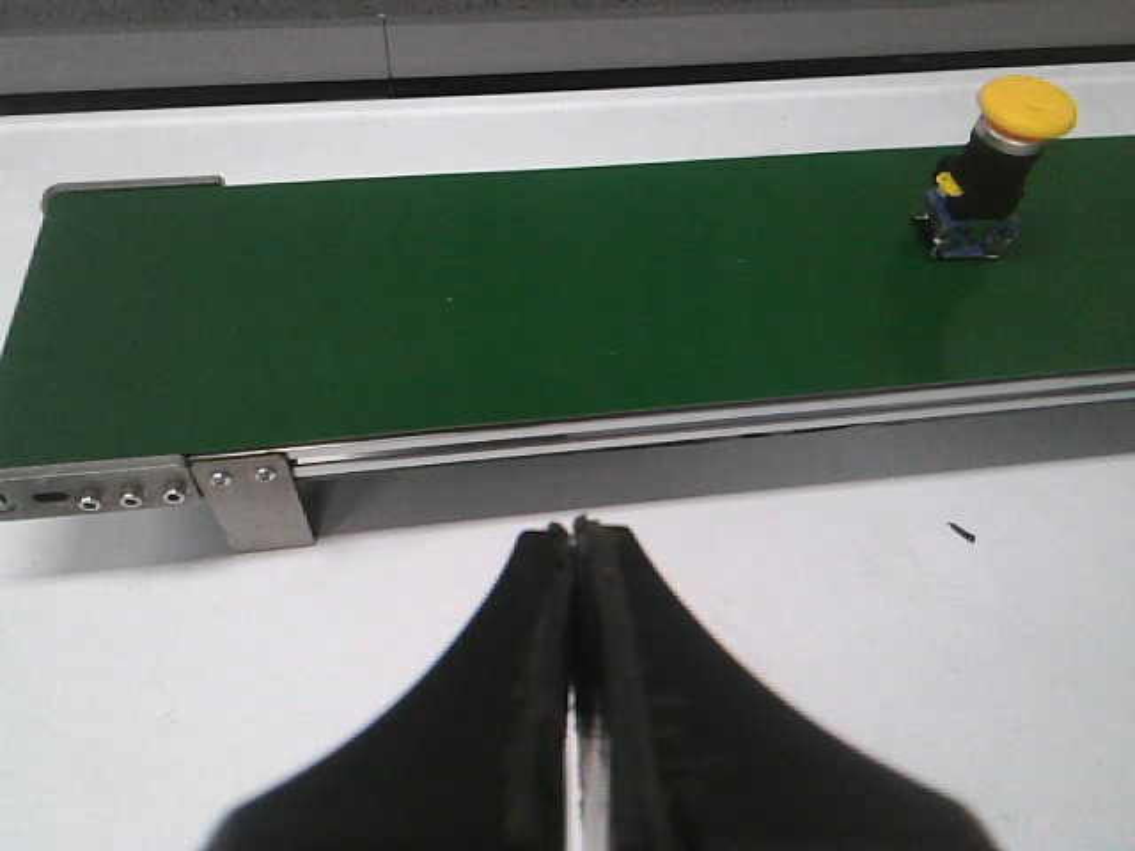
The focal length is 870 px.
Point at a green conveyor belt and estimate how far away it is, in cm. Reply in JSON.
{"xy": [195, 318], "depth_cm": 35.7}
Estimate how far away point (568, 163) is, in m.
0.542
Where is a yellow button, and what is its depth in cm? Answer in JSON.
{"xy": [1025, 107], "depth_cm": 35.5}
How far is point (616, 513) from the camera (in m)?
0.393
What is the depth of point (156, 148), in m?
0.527
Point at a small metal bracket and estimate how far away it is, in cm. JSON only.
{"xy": [250, 495], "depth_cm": 33.6}
